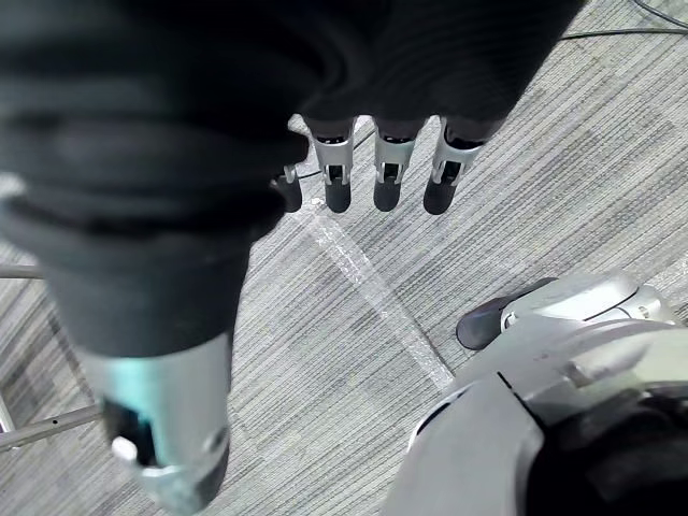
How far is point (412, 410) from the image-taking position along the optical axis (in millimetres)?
596

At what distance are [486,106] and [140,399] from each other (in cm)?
10.3

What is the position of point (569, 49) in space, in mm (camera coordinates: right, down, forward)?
(391, -370, 537)

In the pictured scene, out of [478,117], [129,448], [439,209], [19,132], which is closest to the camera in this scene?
[19,132]

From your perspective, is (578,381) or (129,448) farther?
(578,381)

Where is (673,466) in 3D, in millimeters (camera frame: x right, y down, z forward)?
(98, 57, 91)

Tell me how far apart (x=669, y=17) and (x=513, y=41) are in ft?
2.488

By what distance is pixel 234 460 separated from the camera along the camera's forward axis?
0.696 metres

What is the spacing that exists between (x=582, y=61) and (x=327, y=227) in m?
0.512

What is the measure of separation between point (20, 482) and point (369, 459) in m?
1.043

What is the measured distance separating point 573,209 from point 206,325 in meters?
0.641

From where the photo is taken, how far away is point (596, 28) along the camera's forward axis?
52.6 centimetres

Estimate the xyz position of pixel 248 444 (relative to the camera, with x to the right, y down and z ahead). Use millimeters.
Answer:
(-183, 368, 687)

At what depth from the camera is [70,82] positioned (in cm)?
3.7

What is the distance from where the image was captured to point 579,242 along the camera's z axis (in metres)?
0.531

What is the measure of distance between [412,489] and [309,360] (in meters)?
0.538

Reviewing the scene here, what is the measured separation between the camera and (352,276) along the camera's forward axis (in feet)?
2.076

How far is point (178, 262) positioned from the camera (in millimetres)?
51

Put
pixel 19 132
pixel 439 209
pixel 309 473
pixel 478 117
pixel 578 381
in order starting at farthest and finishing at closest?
pixel 309 473 > pixel 439 209 > pixel 578 381 > pixel 478 117 > pixel 19 132

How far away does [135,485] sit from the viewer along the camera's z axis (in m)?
0.764

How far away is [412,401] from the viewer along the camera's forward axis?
597mm

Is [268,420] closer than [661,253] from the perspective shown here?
No
